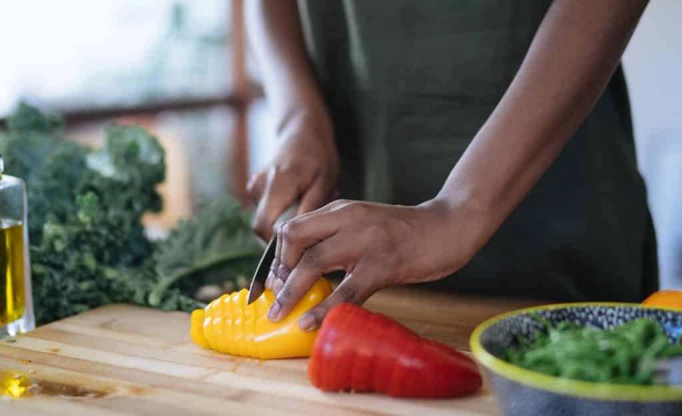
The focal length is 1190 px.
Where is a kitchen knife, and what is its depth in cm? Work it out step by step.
Location: (268, 258)
Opposite edges: (248, 303), (296, 202)
Apparent size = √((296 - 248)² + (303 - 202)²) = 112 px
Physical size ≈ 8.2 cm
Distance from the camera = focal length · physical size / apparent size = 1190 · 8.2 / 112 = 87.1 cm
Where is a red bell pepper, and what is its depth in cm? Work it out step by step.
Location: (385, 358)
Opposite edges: (316, 343), (481, 380)
Apparent size = √((481 - 316)² + (380 - 343)²) = 169 px
Physical size ≈ 10.9 cm
Distance from the camera = focal length · physical size / apparent size = 1190 · 10.9 / 169 = 76.8 cm
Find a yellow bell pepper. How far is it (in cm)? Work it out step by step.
Location: (255, 325)
Opposite edges: (190, 331), (330, 293)
Apparent size = √((330 - 190)² + (331 - 293)²) = 145 px
Physical size ≈ 10.3 cm
Distance from the camera = focal length · physical size / apparent size = 1190 · 10.3 / 145 = 84.5 cm
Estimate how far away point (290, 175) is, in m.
0.997
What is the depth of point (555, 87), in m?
0.847
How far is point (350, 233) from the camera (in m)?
0.813
